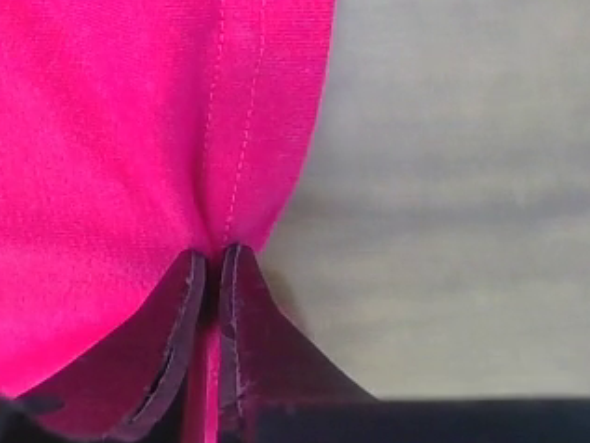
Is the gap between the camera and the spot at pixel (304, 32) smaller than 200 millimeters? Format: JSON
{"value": true}
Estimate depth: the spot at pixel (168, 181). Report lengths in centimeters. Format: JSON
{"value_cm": 13.9}
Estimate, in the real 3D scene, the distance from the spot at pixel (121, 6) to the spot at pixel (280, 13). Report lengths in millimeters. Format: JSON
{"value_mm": 27}
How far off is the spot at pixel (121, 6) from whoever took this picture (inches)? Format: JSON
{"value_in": 4.8}
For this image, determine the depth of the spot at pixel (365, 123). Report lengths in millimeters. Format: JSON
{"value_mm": 145}
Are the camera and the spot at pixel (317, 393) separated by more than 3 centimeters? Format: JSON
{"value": true}
